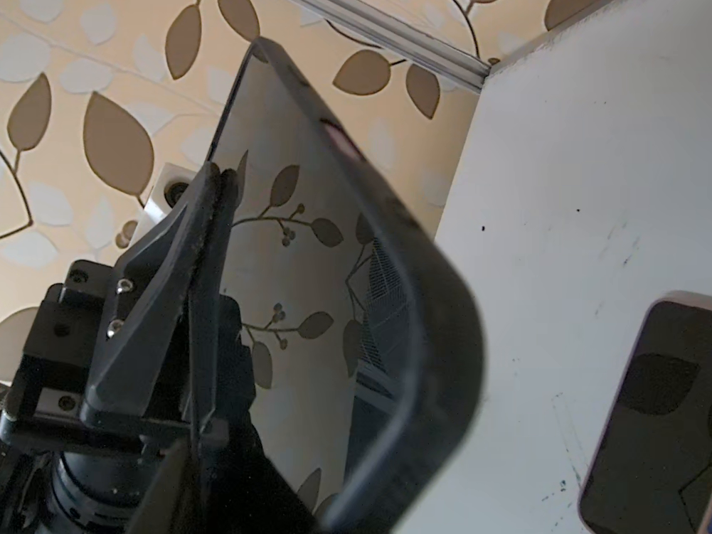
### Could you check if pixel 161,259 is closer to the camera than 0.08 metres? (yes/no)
No

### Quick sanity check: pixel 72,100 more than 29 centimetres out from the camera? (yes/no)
Yes

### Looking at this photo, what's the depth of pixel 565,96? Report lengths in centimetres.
55.8 centimetres

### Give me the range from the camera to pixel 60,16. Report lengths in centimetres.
60.2 centimetres

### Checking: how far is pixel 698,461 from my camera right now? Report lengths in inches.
12.8 inches

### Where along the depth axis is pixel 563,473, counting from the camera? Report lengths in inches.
16.2 inches

